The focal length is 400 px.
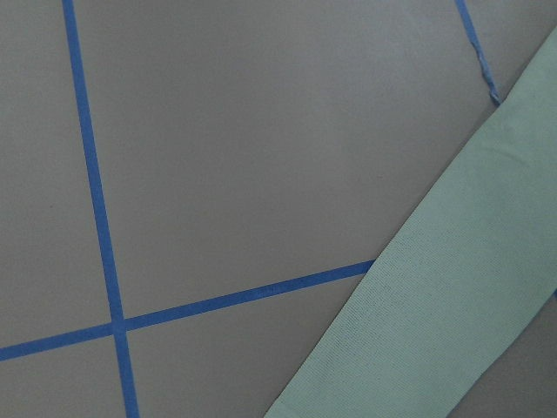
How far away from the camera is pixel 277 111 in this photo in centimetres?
39.0

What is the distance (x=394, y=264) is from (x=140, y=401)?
24.9cm

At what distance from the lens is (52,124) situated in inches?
14.40

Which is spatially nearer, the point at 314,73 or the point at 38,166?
the point at 38,166

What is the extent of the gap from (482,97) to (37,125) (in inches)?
17.01

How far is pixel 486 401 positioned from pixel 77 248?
38.6 cm

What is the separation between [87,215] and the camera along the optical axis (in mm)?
355

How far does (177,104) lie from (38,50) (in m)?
0.138

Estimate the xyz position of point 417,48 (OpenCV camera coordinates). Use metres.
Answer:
(0.143, -0.169, 0.418)

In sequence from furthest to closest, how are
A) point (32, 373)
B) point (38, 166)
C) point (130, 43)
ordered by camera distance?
point (130, 43), point (38, 166), point (32, 373)

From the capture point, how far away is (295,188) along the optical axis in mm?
378

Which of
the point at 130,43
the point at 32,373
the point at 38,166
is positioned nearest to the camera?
the point at 32,373

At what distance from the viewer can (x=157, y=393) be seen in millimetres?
335

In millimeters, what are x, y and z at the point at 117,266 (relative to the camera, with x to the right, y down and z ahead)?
(-140, 47, 350)

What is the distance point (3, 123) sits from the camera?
362 millimetres

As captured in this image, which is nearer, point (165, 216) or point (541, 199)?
point (165, 216)

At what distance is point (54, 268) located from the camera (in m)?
0.344

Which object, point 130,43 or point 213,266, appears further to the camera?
point 130,43

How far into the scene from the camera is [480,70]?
421 millimetres

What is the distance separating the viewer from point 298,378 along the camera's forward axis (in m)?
0.347

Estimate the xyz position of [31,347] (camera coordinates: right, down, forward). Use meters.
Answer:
(-0.203, 0.112, 0.331)

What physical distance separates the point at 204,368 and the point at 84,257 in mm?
140
